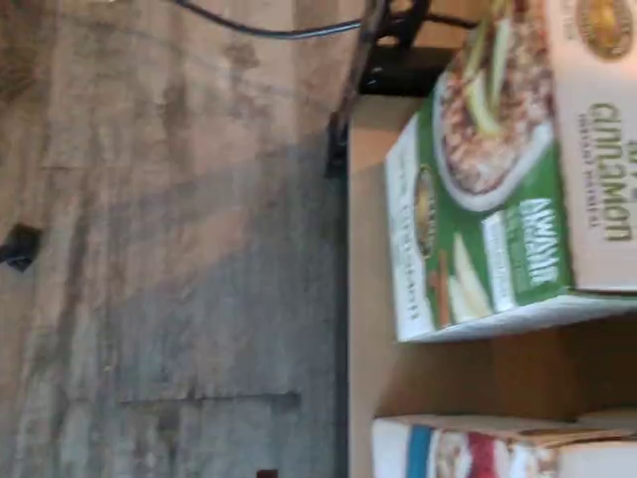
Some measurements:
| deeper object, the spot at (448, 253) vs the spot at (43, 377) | the spot at (43, 377) |
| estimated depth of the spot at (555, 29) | 21.1cm |
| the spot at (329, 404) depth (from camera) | 44.8cm |
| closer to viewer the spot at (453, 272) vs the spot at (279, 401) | the spot at (453, 272) |
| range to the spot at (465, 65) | 26.6cm |
